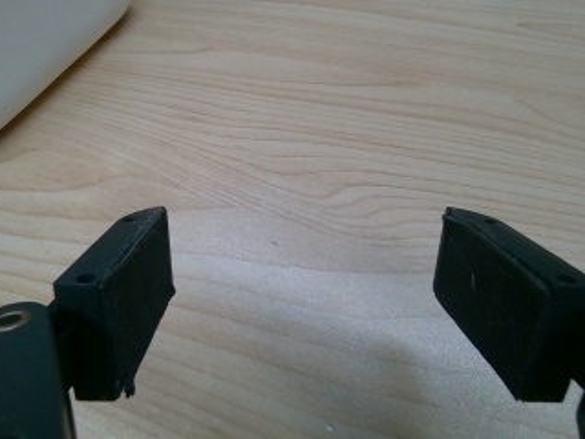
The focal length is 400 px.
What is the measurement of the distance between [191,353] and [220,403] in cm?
1.9

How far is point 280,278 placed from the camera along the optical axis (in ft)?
0.467

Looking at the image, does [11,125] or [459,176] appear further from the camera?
[11,125]

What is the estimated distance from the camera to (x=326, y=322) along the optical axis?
13.3 cm

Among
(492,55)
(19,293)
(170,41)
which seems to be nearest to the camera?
(19,293)

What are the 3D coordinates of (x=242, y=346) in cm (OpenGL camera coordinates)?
(-1.7, -4.2, -12.9)

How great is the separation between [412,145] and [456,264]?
0.304ft

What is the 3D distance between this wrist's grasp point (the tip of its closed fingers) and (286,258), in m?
0.035

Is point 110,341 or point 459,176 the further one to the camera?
point 459,176

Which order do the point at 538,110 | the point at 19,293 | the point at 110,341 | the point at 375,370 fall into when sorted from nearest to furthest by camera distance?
the point at 110,341
the point at 375,370
the point at 19,293
the point at 538,110

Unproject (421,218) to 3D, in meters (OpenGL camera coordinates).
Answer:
(0.049, 0.000, -0.153)

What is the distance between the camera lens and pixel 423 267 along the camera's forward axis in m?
0.142

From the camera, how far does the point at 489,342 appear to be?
0.083 meters

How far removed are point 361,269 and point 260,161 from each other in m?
0.066

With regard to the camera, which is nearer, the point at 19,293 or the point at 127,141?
the point at 19,293

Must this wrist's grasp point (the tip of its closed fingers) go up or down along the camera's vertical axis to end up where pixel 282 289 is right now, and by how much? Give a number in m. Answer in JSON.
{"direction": "down", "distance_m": 0.018}

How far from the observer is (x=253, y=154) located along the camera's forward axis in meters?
0.177

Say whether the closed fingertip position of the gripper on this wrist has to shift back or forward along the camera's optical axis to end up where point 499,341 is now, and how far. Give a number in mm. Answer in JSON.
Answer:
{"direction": "back", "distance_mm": 33}

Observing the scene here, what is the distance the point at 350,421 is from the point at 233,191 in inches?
3.77

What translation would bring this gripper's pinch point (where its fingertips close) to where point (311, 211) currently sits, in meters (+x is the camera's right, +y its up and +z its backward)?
(0.005, 0.010, -0.045)

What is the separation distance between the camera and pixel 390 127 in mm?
181

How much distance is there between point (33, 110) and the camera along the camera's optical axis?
0.669ft

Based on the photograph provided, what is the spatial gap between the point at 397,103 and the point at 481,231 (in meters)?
0.118

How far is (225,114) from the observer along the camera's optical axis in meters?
0.192

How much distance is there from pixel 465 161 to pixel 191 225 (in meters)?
0.115

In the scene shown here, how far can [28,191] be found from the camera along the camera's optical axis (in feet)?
0.565

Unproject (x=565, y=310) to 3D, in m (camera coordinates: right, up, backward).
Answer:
(0.045, -0.015, -0.068)
